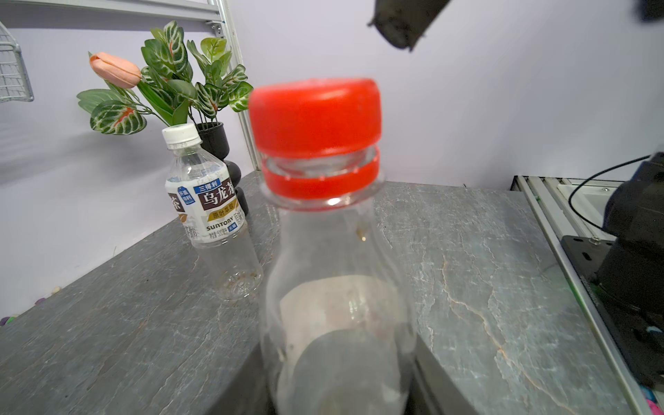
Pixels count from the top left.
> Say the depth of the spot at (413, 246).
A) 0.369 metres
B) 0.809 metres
A
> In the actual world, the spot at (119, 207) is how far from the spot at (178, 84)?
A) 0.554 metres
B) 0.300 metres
B
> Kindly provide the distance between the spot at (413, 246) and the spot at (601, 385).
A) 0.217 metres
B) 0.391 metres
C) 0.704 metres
A
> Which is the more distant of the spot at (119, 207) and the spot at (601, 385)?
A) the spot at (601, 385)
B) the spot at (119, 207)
B
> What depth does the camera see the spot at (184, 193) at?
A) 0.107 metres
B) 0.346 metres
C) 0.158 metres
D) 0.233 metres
D
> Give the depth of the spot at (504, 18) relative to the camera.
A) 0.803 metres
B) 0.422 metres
B
